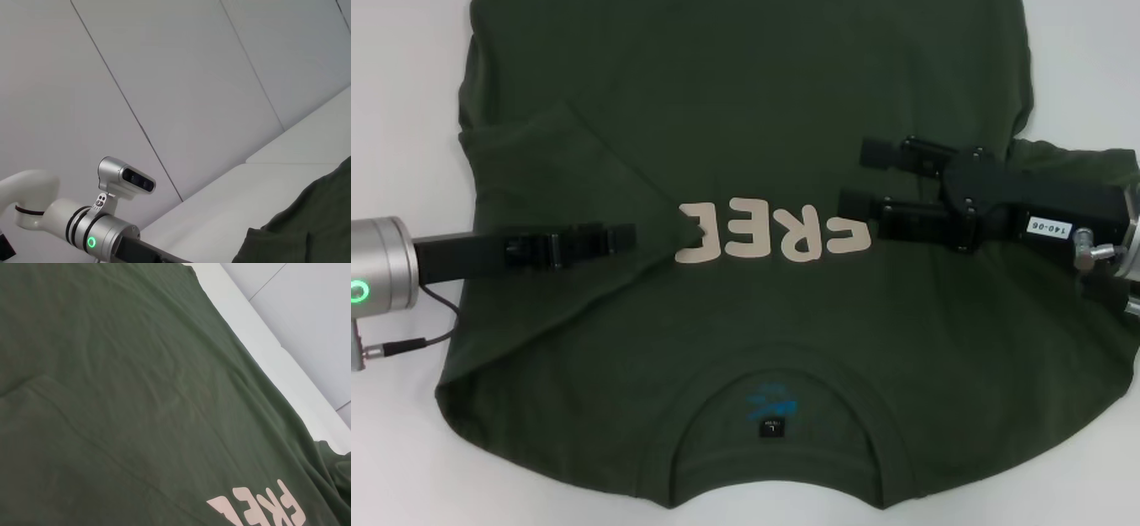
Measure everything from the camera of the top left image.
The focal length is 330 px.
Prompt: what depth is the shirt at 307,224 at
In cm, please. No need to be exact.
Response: Roughly 47 cm

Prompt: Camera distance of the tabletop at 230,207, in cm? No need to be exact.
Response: Roughly 69 cm

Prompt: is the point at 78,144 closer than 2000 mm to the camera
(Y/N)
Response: Y

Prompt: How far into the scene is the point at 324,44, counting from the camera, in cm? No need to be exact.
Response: Roughly 108 cm

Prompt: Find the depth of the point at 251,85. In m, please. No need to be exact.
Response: Roughly 0.99 m

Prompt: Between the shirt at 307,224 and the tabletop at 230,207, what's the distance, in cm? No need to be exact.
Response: Roughly 23 cm

